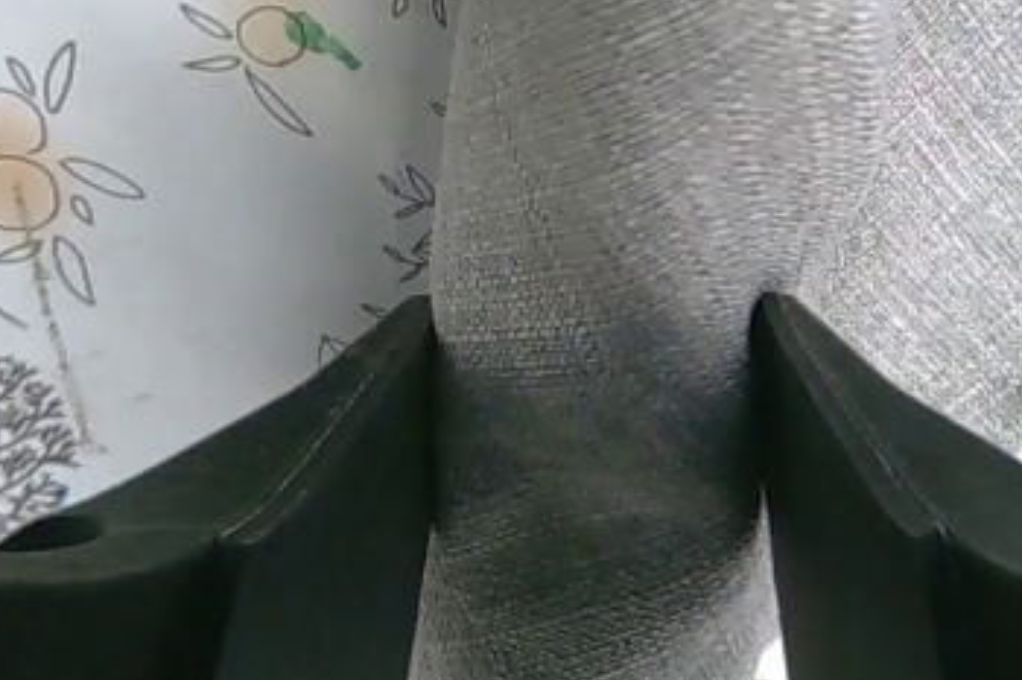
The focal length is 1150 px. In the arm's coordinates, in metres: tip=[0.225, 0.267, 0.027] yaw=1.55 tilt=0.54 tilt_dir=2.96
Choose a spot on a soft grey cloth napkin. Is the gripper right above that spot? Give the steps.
Soft grey cloth napkin: pixel (997, 62)
Where the gripper would land: (600, 323)
Error right in the image ≈ 0.054 m
Error up in the image ≈ 0.031 m
Image right, in the arm's axes = (cos(yaw), sin(yaw)) = (cos(1.55), sin(1.55)) = (0.021, 1.000)
Image up, in the arm's axes = (-sin(yaw), cos(yaw)) = (-1.000, 0.021)
Move = error right × image right + error up × image up = 0.054 × (0.021, 1.000) + 0.031 × (-1.000, 0.021) = (-0.030, 0.055) m
Goal = tip + move = (0.225, 0.267) + (-0.030, 0.055) = (0.195, 0.322) m
Length of the move = √((-0.030)² + 0.055²) = 0.063 m
Lined up (within 0.02 m)? 0.063 ≥ 0.02, so no
